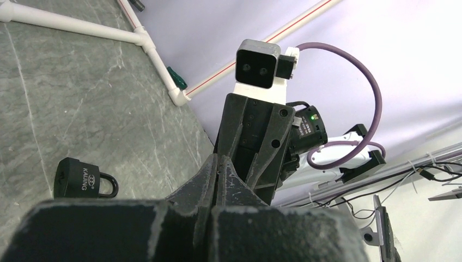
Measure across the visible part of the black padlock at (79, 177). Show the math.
True size ≈ 7.9 cm
Edge pixels: (55, 177), (113, 177)
Size in pixels = 113 - 55 = 58 px
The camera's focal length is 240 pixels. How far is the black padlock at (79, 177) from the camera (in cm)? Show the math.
Depth = focal length · true size / size in pixels = 240 · 7.9 / 58 = 32.7 cm
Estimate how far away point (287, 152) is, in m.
0.312
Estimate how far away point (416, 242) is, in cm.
83.4
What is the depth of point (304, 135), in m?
0.297
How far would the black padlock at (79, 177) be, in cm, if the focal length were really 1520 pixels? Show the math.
Depth = focal length · true size / size in pixels = 1520 · 7.9 / 58 = 207.0 cm
